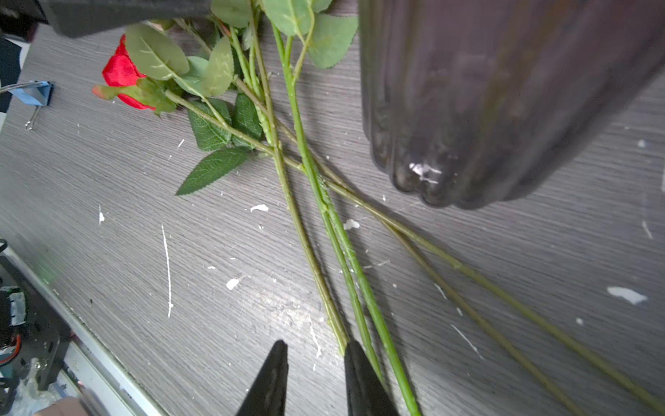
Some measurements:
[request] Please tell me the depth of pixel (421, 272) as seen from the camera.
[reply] approx. 6 in
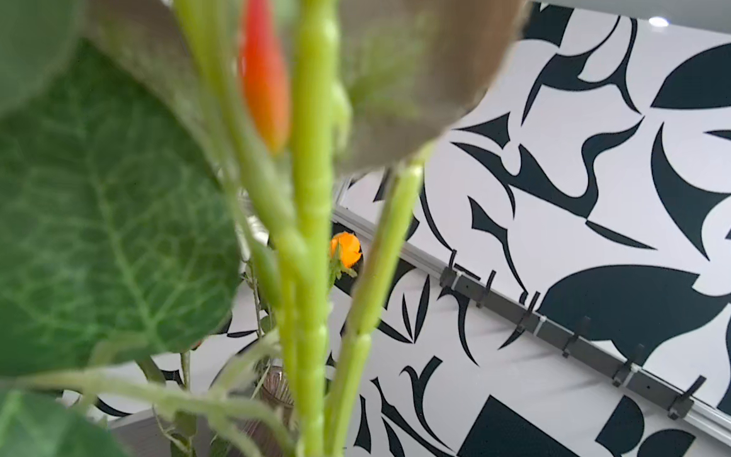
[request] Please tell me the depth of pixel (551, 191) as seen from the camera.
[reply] approx. 31 in
